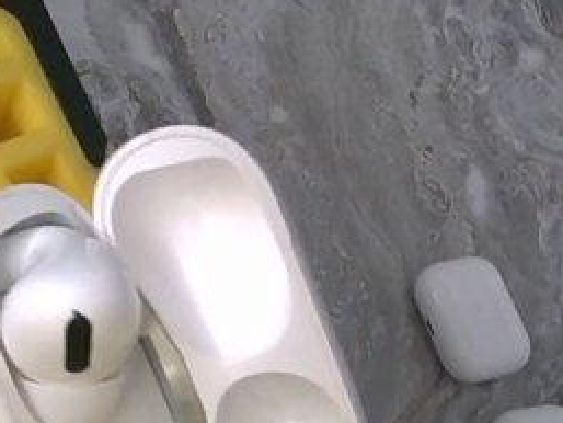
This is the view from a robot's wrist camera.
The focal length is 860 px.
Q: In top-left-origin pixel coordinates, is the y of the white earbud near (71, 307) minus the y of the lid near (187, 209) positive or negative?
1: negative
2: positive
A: 2
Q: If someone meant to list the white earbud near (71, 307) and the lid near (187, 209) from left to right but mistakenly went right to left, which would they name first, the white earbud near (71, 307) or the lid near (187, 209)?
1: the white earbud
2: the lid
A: 2
